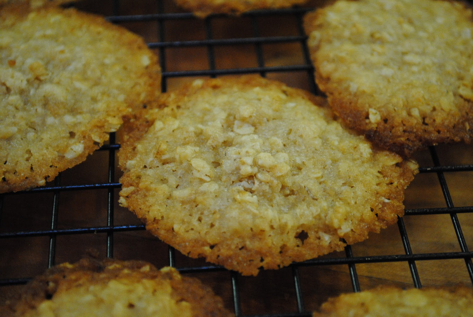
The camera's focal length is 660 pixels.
Q1. Find the depth of the cookie at 256,175. Reply in plain English.
A1. Approximately 17.1 cm.

Q2. Determine the distance from the cookie at 256,175 to pixel 121,112. Reply in plain English.
A2. roughly 4.4 cm

Q3. What is the depth value of pixel 121,112? Reply in plain English.
A3. I'd estimate 18.6 cm.

